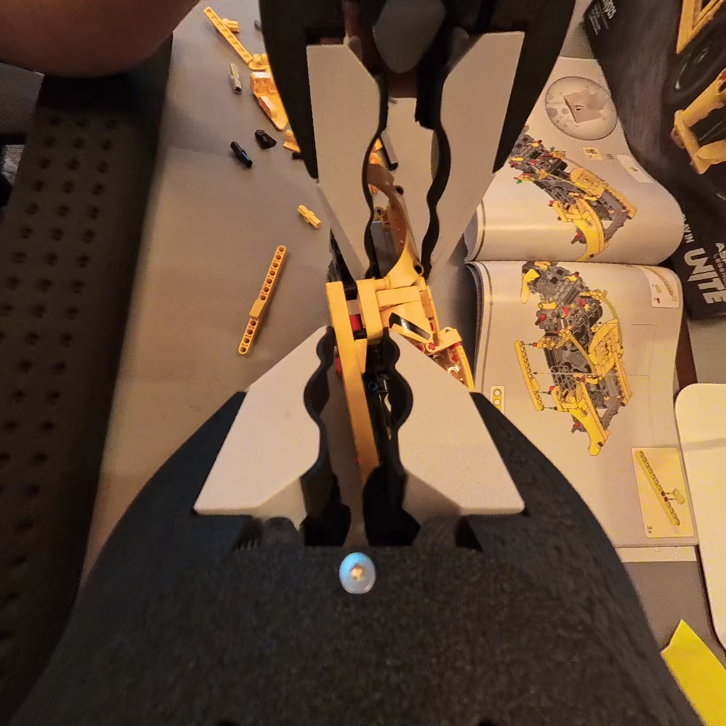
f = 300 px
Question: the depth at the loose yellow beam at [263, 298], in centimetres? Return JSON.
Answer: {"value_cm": 26.6}

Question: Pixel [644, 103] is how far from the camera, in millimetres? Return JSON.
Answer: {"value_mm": 313}

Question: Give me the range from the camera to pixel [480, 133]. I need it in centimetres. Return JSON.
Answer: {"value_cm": 11.7}

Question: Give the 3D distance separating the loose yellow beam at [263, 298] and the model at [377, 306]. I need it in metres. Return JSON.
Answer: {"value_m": 0.153}

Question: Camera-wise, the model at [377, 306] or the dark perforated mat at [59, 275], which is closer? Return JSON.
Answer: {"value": "model"}

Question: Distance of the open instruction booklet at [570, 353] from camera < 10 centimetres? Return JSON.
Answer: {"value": false}

